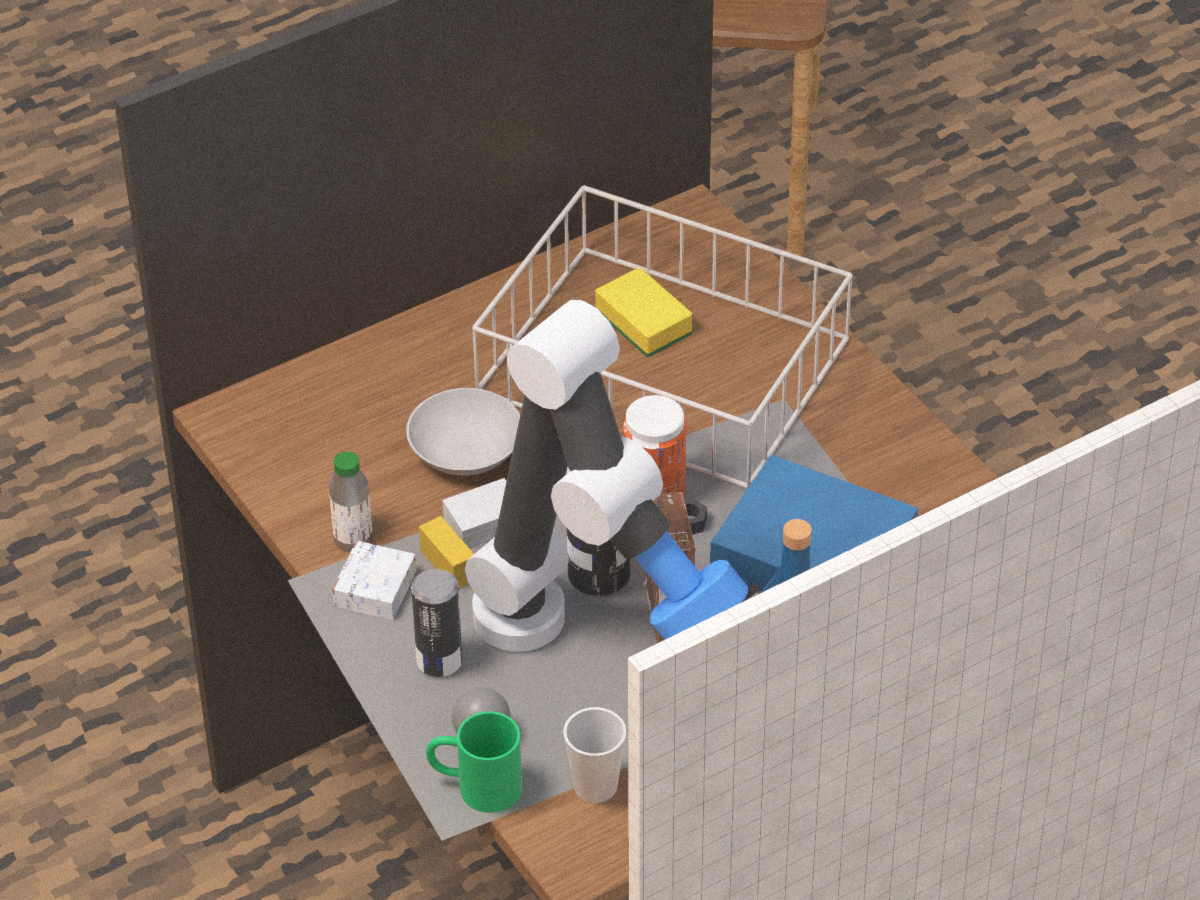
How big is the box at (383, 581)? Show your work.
True size ≈ 8.1 cm
Endpoints: (341, 572), (407, 587)
Size in pixels = √((407 - 341)² + (587 - 572)²) = 68 px
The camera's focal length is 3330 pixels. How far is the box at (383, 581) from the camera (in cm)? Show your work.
Distance = focal length × true size / size in pixels = 3330 × 8.1 / 68 = 396.7 cm
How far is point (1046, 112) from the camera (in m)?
5.697
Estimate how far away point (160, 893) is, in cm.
454.4
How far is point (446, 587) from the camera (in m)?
3.742
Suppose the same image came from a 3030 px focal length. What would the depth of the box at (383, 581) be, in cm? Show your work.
Distance = focal length × true size / size in pixels = 3030 × 8.1 / 68 = 360.9 cm
